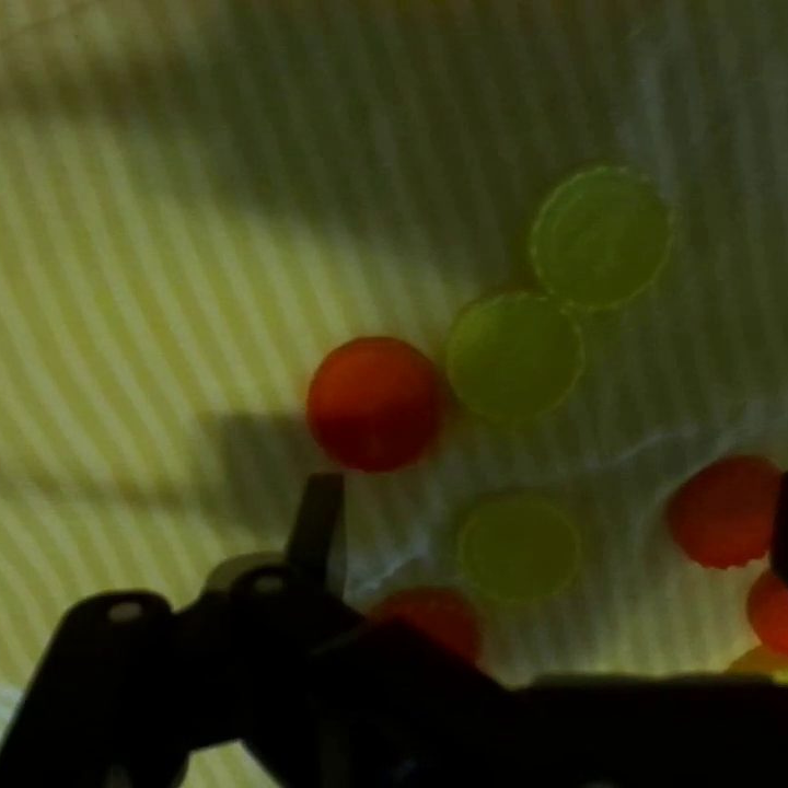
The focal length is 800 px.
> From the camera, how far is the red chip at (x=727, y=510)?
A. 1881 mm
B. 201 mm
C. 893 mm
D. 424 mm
B
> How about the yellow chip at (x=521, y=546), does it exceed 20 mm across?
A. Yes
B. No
A
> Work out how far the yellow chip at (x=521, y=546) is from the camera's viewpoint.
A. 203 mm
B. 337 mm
A
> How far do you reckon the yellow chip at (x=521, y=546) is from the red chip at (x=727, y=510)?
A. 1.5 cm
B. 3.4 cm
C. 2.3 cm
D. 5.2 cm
D
